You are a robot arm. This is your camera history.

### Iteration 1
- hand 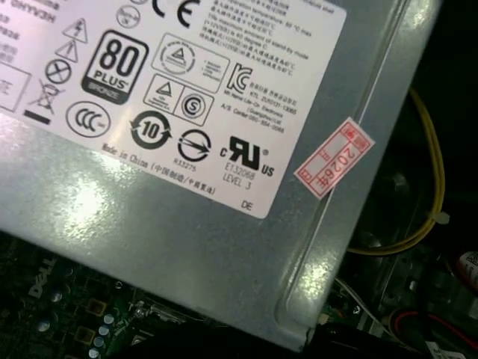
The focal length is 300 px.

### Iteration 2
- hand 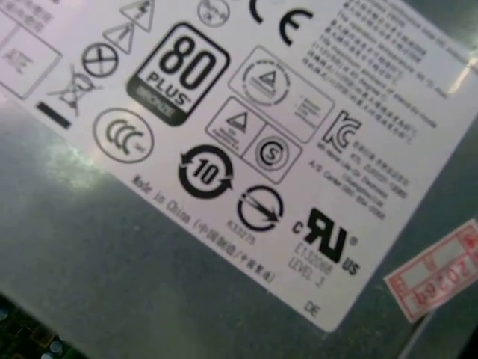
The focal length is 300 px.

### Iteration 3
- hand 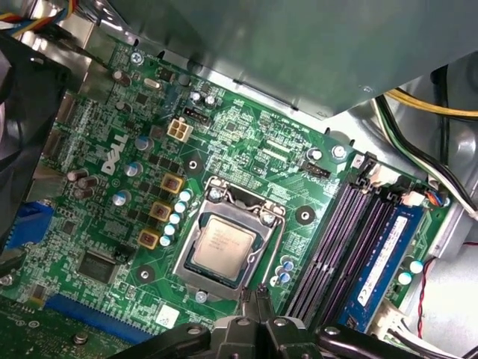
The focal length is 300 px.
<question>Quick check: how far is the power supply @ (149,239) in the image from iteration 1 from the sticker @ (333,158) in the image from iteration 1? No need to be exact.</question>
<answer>4 centimeters</answer>
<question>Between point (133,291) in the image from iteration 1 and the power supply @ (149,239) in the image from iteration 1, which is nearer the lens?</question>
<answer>That's the power supply @ (149,239) in the image from iteration 1.</answer>
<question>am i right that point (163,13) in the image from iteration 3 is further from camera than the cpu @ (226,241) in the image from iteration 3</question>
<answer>No</answer>
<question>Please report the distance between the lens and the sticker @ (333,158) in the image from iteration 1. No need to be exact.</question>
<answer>That's 5 centimeters.</answer>
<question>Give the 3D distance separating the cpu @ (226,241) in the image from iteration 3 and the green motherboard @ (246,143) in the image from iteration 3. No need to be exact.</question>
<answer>approx 6 centimeters</answer>
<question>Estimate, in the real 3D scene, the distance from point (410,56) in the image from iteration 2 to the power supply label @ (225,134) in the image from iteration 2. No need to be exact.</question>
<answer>3 centimeters or so.</answer>
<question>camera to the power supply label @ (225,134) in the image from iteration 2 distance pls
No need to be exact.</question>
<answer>Its depth is about 4 centimeters.</answer>
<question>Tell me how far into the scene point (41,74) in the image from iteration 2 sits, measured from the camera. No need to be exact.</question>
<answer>Maybe 4 centimeters.</answer>
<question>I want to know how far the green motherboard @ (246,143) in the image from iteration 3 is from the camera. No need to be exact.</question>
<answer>Looks like 18 centimeters.</answer>
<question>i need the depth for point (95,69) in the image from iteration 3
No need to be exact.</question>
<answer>Approximately 15 centimeters.</answer>
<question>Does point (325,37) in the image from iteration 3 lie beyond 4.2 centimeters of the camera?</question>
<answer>Yes</answer>
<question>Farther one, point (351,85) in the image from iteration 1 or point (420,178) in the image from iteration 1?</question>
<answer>Farther: point (420,178) in the image from iteration 1</answer>
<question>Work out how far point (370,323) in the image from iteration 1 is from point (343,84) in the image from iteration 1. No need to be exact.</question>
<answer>That's roughly 20 centimeters.</answer>
